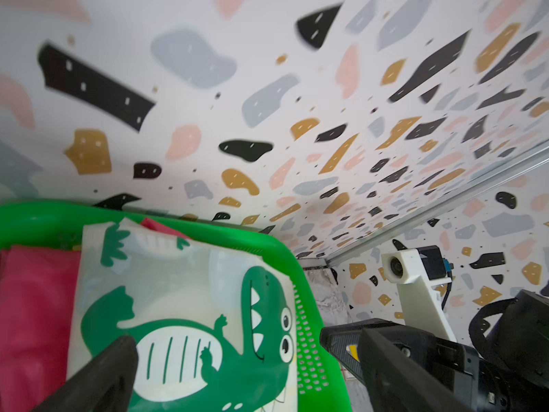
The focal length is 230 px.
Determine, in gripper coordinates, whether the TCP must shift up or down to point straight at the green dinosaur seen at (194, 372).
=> Down.
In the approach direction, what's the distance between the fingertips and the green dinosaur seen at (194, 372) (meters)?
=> 0.038 meters.
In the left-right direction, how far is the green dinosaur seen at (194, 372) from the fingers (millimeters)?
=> Left: 40 millimeters.
